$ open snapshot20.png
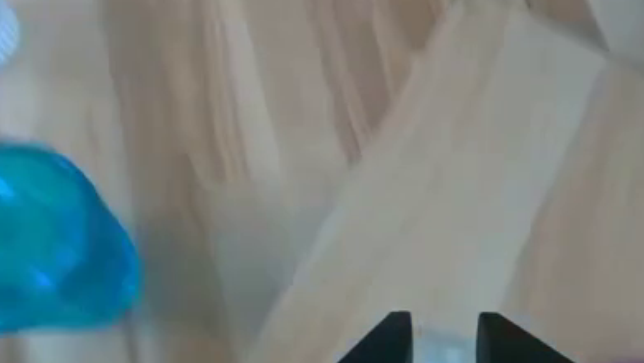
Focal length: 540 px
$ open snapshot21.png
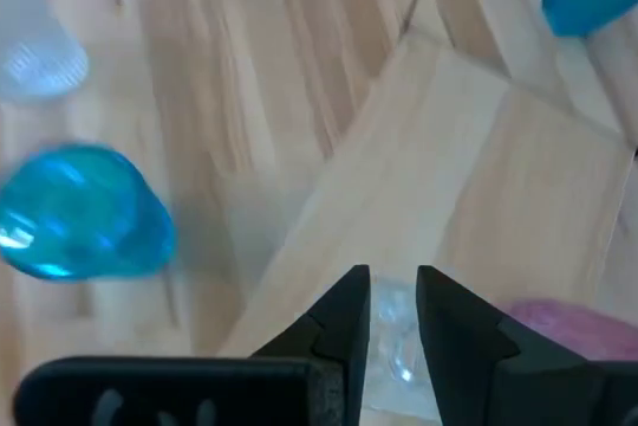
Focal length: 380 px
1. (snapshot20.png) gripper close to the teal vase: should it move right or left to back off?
right
